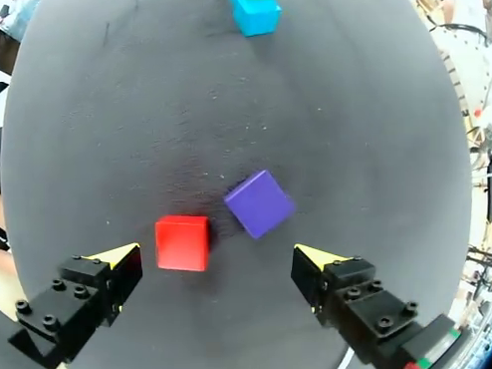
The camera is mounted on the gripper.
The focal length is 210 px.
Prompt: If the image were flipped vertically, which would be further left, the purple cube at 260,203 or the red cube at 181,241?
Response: The red cube.

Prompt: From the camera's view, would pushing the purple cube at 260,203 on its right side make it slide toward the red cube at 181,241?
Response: Yes.

